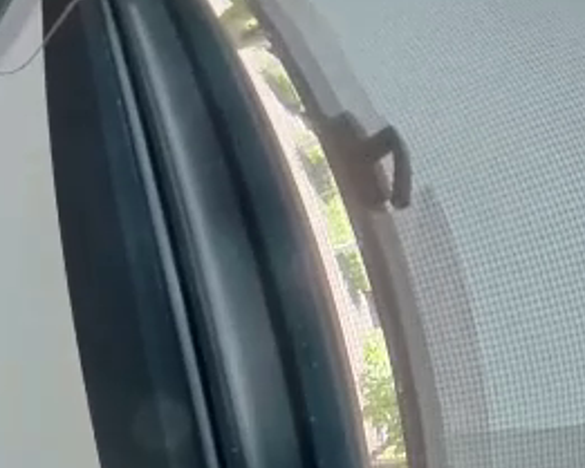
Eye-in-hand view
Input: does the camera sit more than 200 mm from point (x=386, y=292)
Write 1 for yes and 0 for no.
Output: 1
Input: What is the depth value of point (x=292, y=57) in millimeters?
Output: 484
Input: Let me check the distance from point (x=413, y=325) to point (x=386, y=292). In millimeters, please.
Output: 45
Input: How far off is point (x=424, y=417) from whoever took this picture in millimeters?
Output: 331
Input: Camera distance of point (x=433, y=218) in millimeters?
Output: 381
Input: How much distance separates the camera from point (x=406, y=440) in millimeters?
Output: 323
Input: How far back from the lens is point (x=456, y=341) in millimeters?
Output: 349
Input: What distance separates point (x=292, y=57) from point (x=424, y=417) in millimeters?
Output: 466
